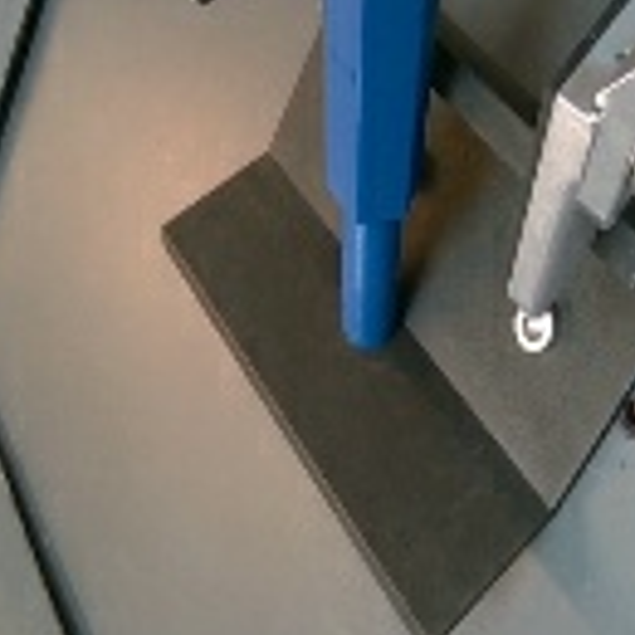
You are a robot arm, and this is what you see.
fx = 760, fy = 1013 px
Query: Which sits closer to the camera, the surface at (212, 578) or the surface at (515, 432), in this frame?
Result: surface at (515, 432)
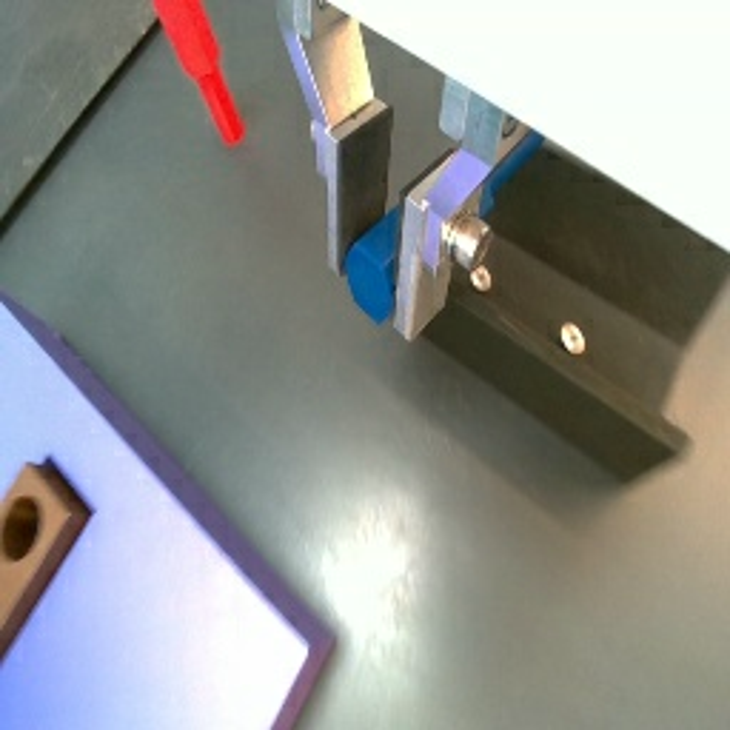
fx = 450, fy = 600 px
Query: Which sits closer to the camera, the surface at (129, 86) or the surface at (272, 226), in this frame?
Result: surface at (272, 226)
